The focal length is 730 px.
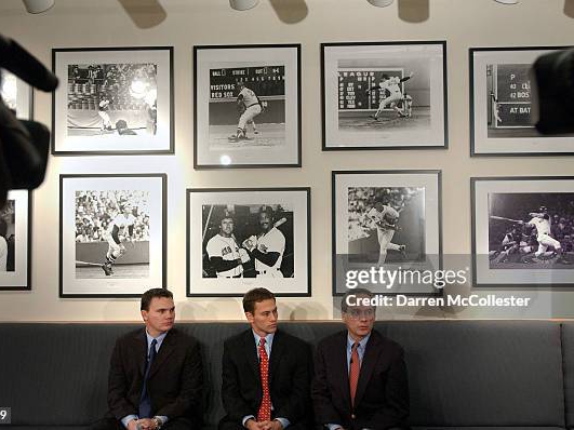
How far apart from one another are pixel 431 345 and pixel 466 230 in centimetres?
78

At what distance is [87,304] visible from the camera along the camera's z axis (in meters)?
4.68

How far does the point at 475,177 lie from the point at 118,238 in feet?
7.50

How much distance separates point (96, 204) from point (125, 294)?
0.61m

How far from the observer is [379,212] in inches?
182

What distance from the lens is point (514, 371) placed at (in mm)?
4295

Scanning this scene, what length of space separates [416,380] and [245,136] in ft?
5.99

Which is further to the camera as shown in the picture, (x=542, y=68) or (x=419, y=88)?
(x=419, y=88)

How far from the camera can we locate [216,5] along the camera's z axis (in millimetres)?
4742

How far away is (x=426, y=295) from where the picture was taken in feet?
15.2

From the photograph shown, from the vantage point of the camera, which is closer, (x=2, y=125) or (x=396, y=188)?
(x=2, y=125)

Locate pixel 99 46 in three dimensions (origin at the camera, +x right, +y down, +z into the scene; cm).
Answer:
(-121, -109, 474)

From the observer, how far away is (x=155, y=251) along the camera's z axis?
15.3 ft

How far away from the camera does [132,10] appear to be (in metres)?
4.77

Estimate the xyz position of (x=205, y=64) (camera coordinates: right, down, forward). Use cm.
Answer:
(-52, -97, 470)

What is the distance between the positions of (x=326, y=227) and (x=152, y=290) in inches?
45.8

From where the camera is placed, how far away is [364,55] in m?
4.67

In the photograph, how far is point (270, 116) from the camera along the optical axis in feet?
15.3

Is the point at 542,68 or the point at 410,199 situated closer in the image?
the point at 542,68

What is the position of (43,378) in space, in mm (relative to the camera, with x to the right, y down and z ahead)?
(-1465, 986, 4396)

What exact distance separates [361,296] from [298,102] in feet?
4.35
